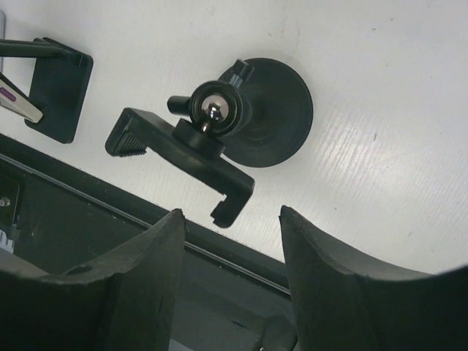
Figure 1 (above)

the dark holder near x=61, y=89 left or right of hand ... left
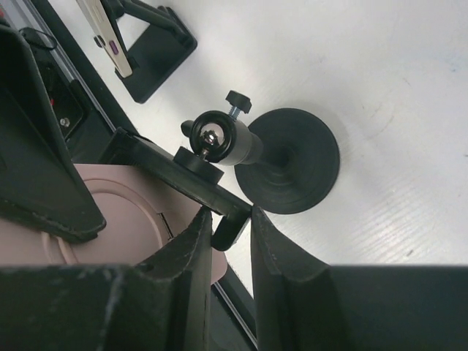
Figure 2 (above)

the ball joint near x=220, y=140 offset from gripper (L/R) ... 0.6 centimetres to the left
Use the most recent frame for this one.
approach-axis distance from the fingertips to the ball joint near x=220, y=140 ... 2.6 centimetres
